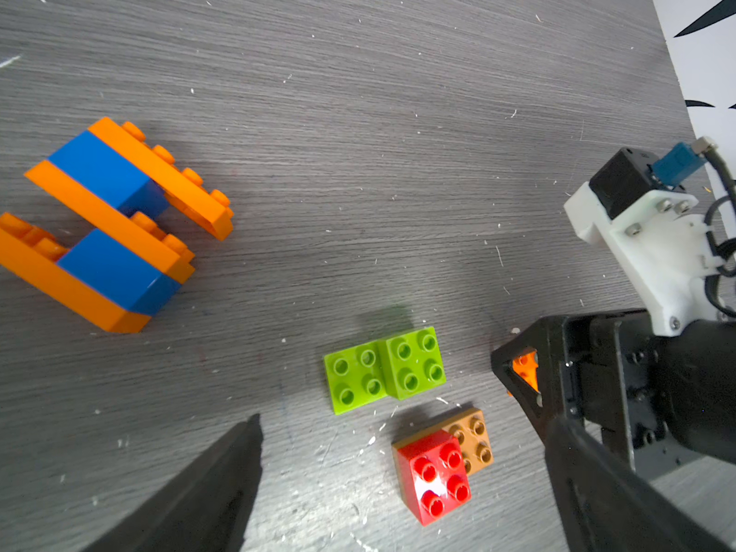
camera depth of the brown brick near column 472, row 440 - 20 centimeters
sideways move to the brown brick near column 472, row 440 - 5 centimeters right
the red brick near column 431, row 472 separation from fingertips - 9 centimeters
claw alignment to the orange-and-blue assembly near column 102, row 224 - 13 centimeters left, 4 centimeters up
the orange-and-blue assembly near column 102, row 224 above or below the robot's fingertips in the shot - above
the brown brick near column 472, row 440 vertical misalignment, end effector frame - 10 centimeters down
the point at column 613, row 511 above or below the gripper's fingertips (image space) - below
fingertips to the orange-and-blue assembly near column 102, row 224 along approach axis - 6 centimeters
